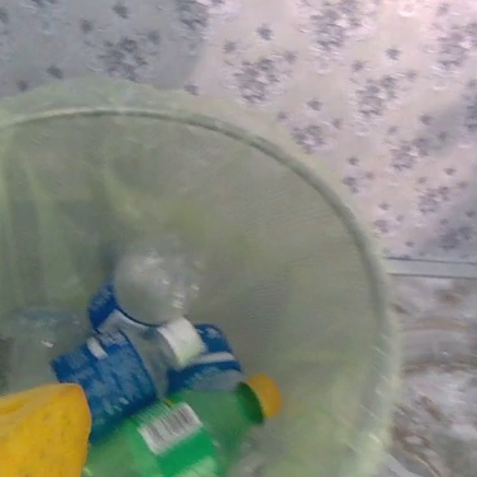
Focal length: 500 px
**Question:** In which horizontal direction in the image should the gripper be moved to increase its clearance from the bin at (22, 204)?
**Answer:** right

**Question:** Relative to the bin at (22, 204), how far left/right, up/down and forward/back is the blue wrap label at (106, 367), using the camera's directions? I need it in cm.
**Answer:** right by 5.2, down by 10.2, forward by 0.1

